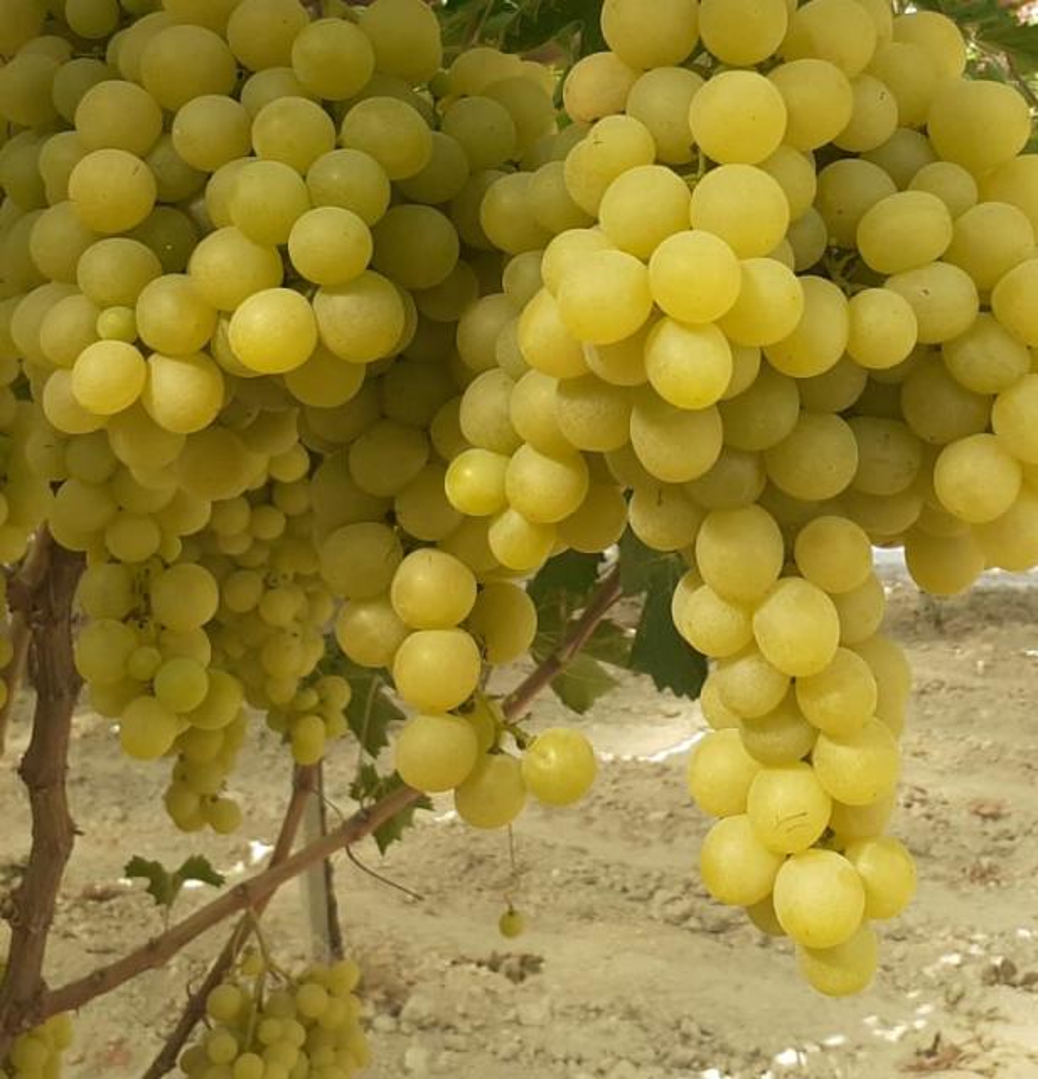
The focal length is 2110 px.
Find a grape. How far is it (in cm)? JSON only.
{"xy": [787, 808], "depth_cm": 46.6}
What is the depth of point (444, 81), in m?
0.607
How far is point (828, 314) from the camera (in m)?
0.457
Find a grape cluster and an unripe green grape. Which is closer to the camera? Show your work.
Grape cluster: pixel (282, 1025), depth ≈ 113.4 cm
Unripe green grape: pixel (740, 553), depth ≈ 47.2 cm
Depths: 47.2 < 113.4
Closer: unripe green grape
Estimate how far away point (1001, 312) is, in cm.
47.6
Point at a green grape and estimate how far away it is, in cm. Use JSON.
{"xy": [819, 899], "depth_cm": 45.7}
